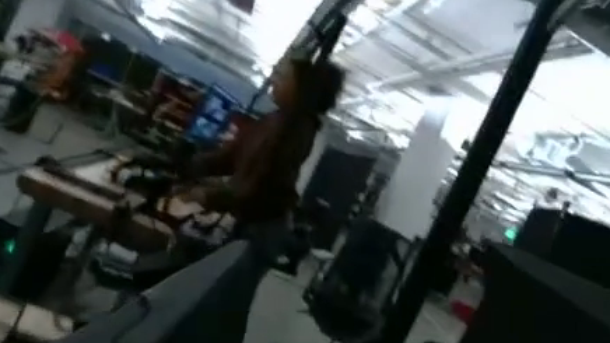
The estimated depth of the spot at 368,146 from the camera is 534 cm.
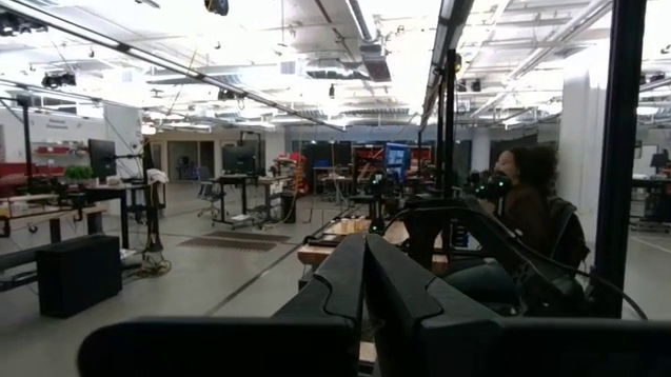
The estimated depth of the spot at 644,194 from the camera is 540 cm.
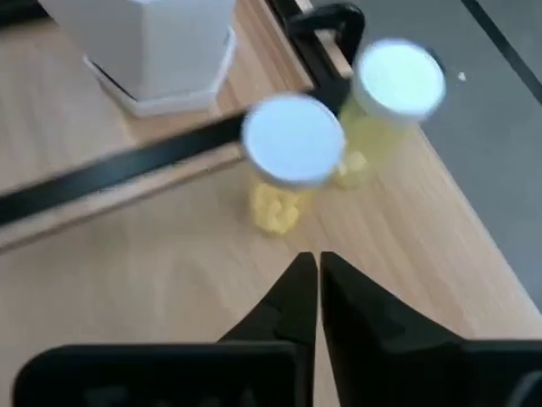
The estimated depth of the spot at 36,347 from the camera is 13 cm.
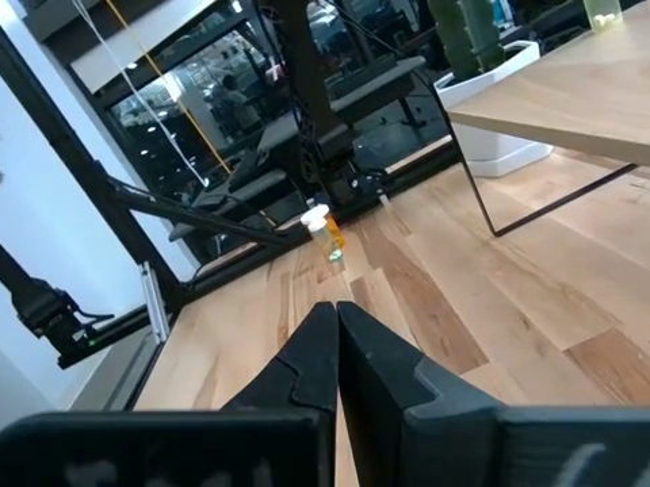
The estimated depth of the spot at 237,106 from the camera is 370 cm.
